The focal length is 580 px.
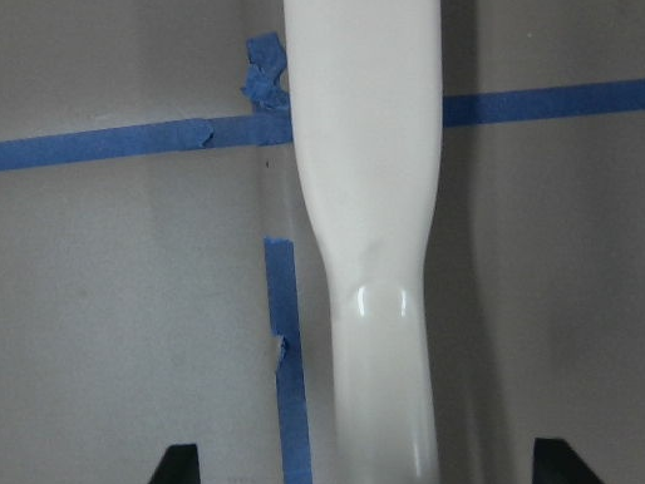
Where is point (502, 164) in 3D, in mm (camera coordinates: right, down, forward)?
(60, -26, 194)

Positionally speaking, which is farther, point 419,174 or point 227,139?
point 227,139

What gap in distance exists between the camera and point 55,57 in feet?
0.649

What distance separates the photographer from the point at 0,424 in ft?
0.678

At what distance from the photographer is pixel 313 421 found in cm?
20.2

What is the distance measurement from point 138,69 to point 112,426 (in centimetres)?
12.4

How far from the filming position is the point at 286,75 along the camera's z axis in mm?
195

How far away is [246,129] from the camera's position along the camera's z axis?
0.645 feet

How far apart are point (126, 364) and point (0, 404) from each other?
49 millimetres

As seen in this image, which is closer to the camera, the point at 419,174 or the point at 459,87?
the point at 419,174

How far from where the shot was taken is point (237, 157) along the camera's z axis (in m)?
0.197

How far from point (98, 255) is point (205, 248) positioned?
0.037 metres

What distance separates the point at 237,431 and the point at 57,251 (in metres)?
0.089

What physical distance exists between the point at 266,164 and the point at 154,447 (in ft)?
0.350

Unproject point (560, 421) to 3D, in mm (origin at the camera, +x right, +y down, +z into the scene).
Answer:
(81, 61, 199)

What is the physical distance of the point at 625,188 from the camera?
0.193m

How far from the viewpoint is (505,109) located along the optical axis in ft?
0.633

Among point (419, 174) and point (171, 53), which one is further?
point (171, 53)

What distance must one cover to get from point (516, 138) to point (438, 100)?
58 millimetres

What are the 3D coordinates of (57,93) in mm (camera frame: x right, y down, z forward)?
(-90, -51, 198)

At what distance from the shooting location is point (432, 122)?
0.145 metres
